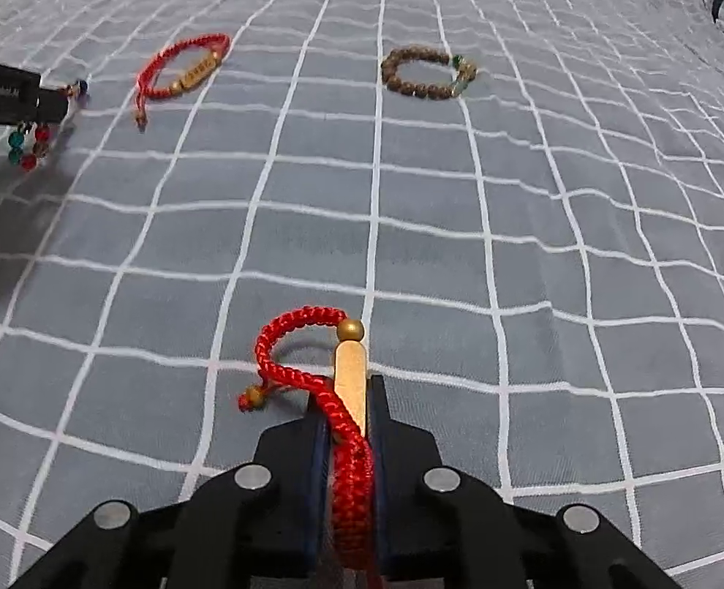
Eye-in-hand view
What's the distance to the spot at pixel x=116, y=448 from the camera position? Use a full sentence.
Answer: The spot at pixel x=116, y=448 lies at roughly 11.9 centimeters from the camera.
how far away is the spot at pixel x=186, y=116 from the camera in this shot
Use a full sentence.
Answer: The distance from the camera to the spot at pixel x=186, y=116 comes out to 21.6 centimeters.
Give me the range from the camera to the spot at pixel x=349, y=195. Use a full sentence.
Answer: In camera coordinates, the spot at pixel x=349, y=195 has a depth of 19.1 centimeters.
